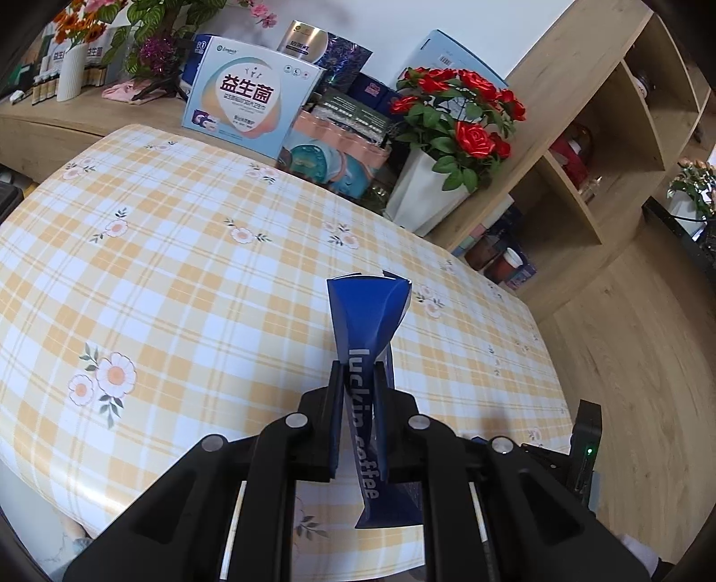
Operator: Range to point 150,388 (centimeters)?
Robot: approx. 16.9 cm
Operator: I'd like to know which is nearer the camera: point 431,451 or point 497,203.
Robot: point 431,451
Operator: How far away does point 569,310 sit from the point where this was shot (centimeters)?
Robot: approx. 74.2 cm
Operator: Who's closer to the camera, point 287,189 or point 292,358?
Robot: point 292,358
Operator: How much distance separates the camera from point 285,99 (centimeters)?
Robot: approx. 44.9 cm
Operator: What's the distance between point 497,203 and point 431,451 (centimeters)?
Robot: approx. 60.6 cm
